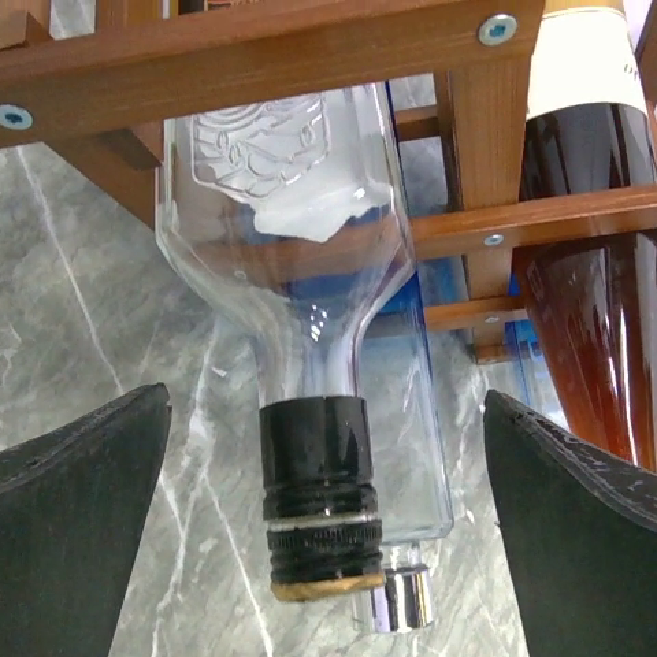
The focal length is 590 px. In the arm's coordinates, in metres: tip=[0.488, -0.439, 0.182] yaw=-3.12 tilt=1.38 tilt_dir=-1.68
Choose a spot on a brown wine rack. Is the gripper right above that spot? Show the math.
Brown wine rack: at (126, 75)
Going straight down, the gripper lands at: (324, 401)
Offset right in the picture ≈ -0.065 m
Offset up in the picture ≈ 0.049 m
Picture right, in the arm's axes = (cos(yaw), sin(yaw)) = (cos(-3.12), sin(-3.12)) = (-1.000, -0.022)
Picture up, in the arm's axes = (-sin(yaw), cos(yaw)) = (0.022, -1.000)
Move = offset right × picture right + offset up × picture up = -0.065 × (-1.000, -0.022) + 0.049 × (0.022, -1.000) = (0.066, -0.048) m
Goal = tip + move = (0.488, -0.439) + (0.066, -0.048) = (0.554, -0.487) m
Distance to move = √(0.066² + (-0.048)²) = 0.082 m
Lined up (within 0.02 m)? 0.082 ≥ 0.02, so no
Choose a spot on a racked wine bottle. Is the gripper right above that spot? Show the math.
Racked wine bottle: at (590, 279)
Going straight down, the gripper lands at: (324, 401)
Offset right in the picture ≈ 0.129 m
Offset up in the picture ≈ 0.080 m
Picture right, in the arm's axes = (cos(yaw), sin(yaw)) = (cos(-3.12), sin(-3.12)) = (-1.000, -0.022)
Picture up, in the arm's axes = (-sin(yaw), cos(yaw)) = (0.022, -1.000)
Move = offset right × picture right + offset up × picture up = 0.129 × (-1.000, -0.022) + 0.080 × (0.022, -1.000) = (-0.127, -0.083) m
Goal = tip + move = (0.488, -0.439) + (-0.127, -0.083) = (0.361, -0.522) m
Distance to move = √((-0.127)² + (-0.083)²) = 0.152 m
Lined up (within 0.02 m)? 0.152 ≥ 0.02, so no
